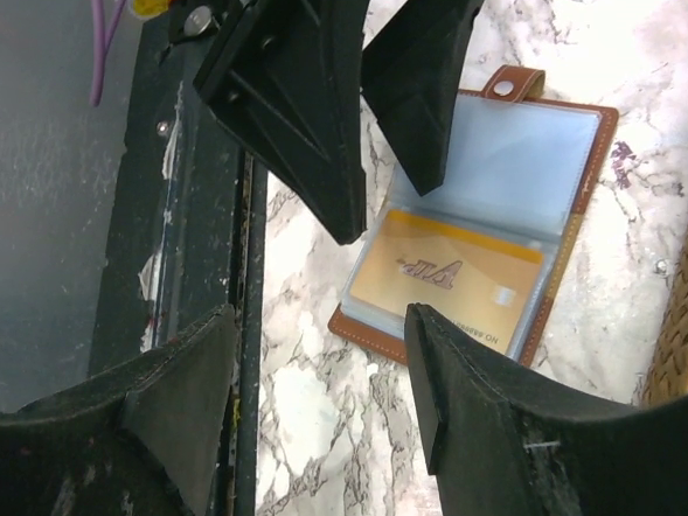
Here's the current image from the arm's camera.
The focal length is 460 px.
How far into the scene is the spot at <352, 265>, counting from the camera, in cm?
Approximately 27.1 cm.
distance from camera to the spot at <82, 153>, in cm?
I'd say 41.9 cm.
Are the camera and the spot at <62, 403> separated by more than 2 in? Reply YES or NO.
YES.
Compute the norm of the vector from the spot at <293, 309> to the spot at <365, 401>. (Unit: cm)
roughly 7.0 cm
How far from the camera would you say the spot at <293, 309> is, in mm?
Close to 279 mm.
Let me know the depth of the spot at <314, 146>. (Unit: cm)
17.1 cm or so.
